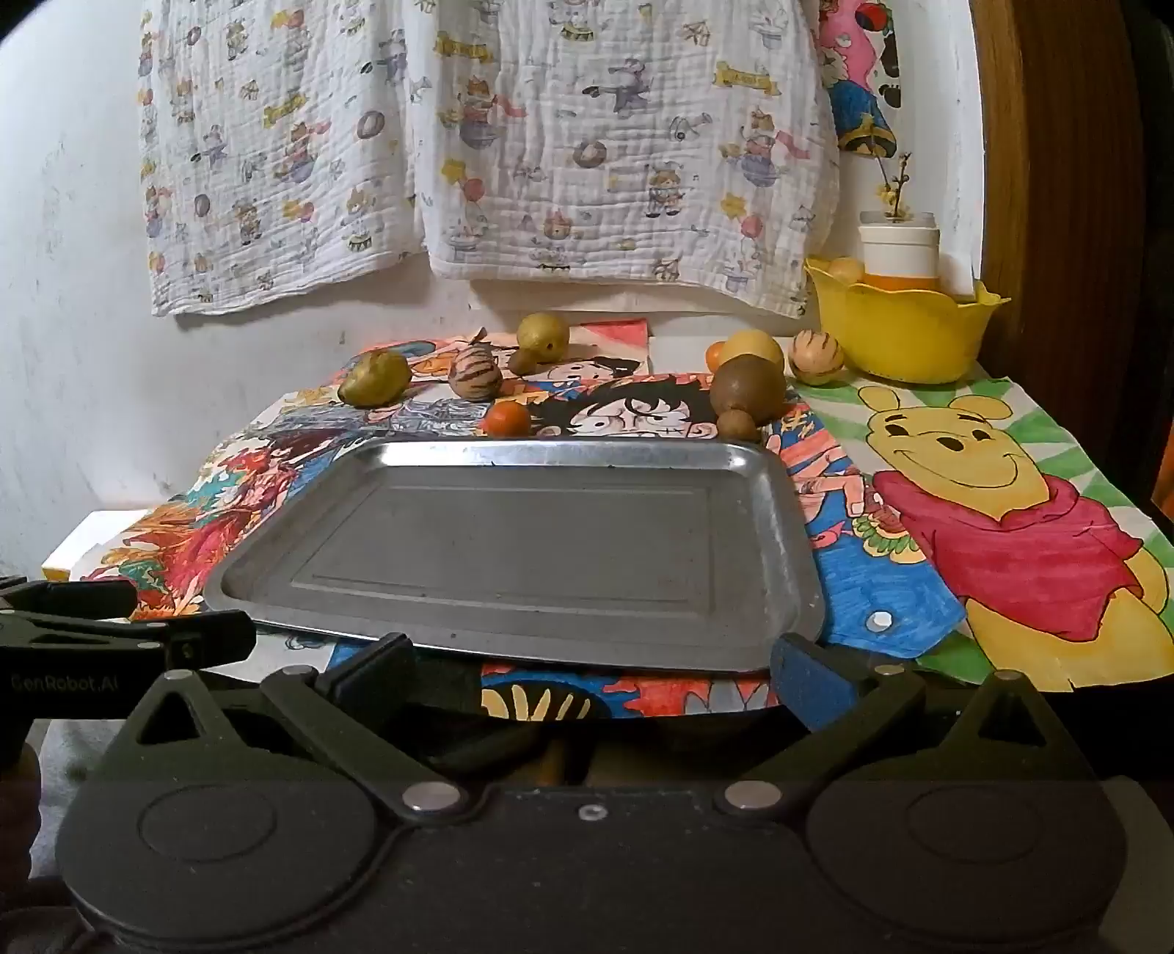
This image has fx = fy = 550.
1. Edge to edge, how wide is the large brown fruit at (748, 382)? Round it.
about 6cm
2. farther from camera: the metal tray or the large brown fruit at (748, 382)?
the large brown fruit
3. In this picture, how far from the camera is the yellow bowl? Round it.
about 41cm
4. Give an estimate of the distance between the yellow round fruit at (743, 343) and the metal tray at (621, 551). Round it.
about 25cm
